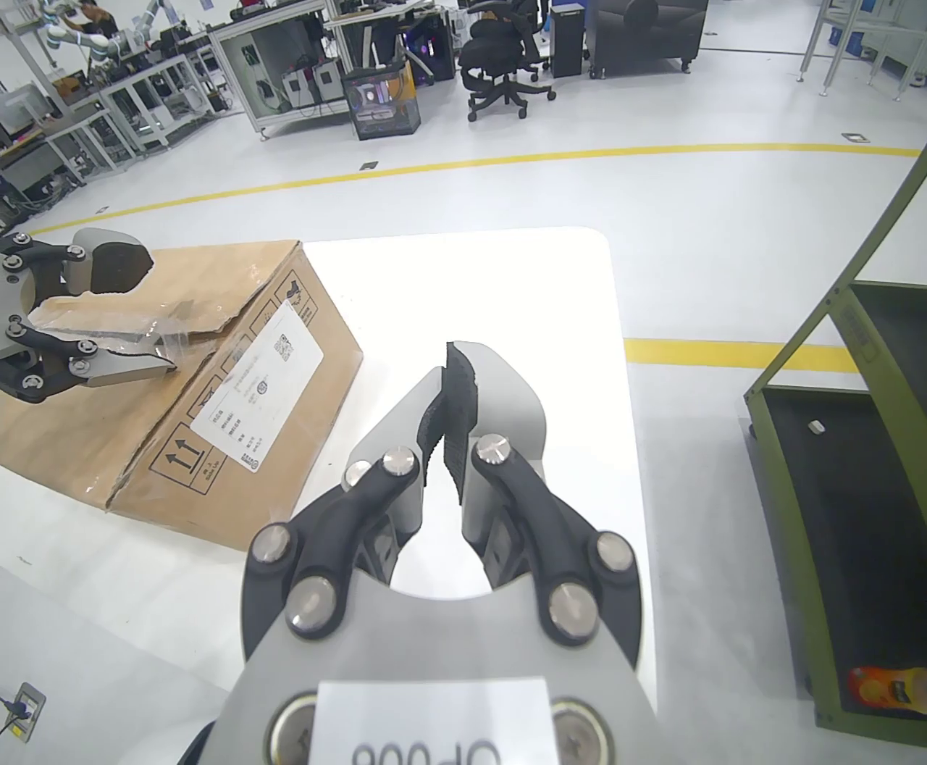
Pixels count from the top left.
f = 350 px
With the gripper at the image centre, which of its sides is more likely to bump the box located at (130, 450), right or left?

Left.

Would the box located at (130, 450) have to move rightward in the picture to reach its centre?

Yes.

